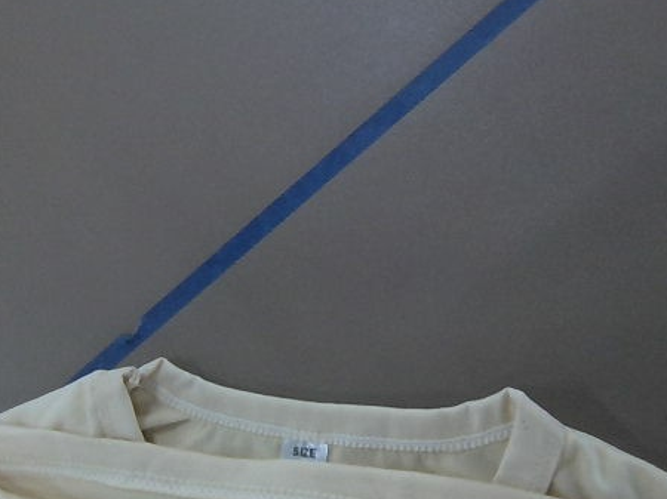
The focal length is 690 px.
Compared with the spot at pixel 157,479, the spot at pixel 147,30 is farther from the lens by 2.2 in.
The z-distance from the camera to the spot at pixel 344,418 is 10.5 in.
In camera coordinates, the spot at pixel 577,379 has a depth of 9.5 in.
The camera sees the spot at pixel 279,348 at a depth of 11.2 in.
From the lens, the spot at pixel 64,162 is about 13.5 in away.
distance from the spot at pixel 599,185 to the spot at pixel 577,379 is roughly 2.8 in
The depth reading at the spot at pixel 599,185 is 9.9 in.
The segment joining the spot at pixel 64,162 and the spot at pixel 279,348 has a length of 5.9 in.
